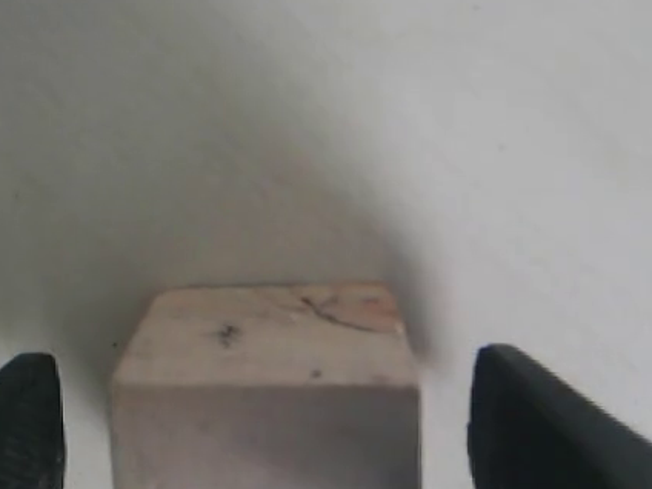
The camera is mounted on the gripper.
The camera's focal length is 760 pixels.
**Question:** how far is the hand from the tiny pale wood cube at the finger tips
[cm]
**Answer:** 2.2

